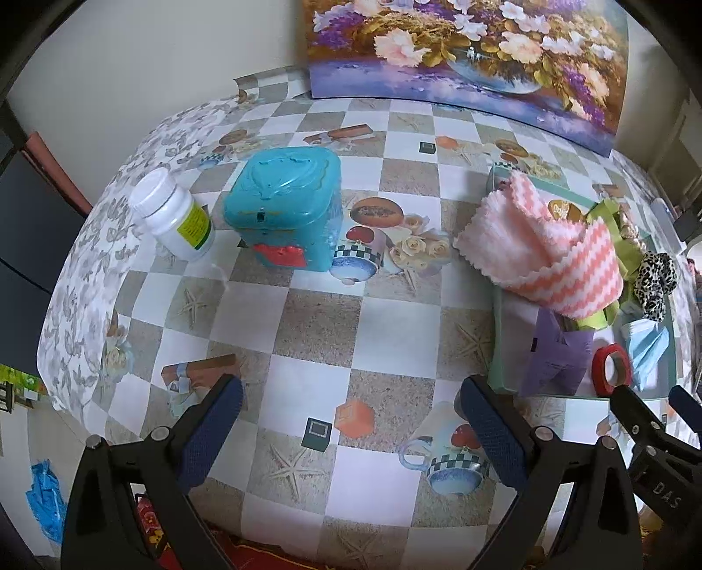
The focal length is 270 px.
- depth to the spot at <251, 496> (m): 0.168
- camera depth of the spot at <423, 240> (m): 0.243
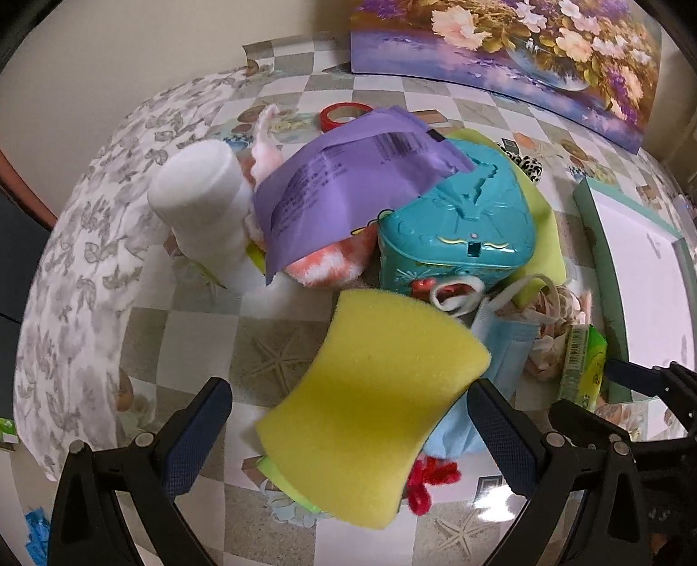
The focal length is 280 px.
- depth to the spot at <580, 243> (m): 0.205
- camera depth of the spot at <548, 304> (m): 0.163
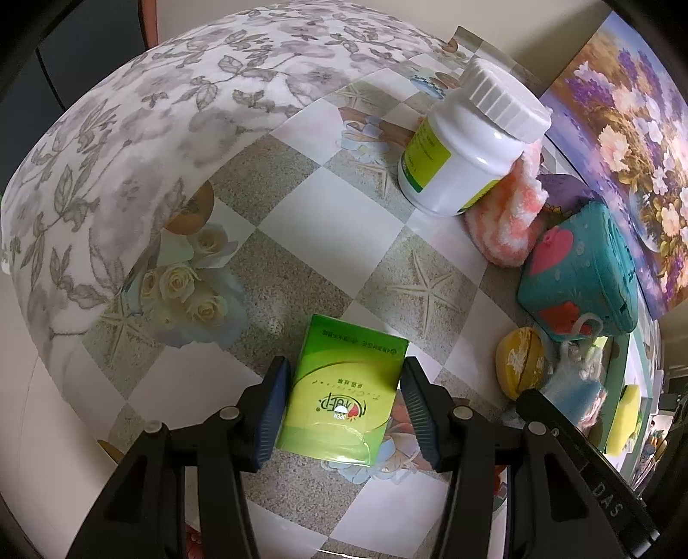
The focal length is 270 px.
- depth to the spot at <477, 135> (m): 0.097
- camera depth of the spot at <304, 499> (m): 0.111
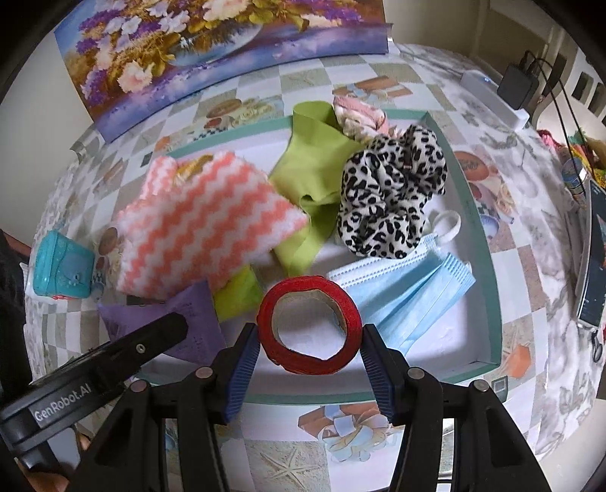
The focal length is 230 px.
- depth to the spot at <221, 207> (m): 0.140
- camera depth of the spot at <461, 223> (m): 0.157
